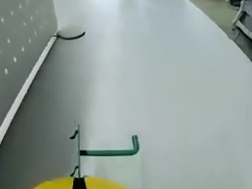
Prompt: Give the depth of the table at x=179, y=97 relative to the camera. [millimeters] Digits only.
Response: 237

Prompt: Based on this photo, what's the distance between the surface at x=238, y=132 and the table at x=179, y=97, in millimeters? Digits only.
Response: 84

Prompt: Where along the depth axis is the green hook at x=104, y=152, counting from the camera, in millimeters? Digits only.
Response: 179

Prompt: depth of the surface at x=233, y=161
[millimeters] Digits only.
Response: 169

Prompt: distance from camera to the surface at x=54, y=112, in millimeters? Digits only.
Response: 217

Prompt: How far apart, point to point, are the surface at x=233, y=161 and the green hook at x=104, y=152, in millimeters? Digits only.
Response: 125

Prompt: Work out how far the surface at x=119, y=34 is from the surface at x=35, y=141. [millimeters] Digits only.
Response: 264

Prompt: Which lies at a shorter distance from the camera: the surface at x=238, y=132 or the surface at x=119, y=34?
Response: surface at x=238, y=132

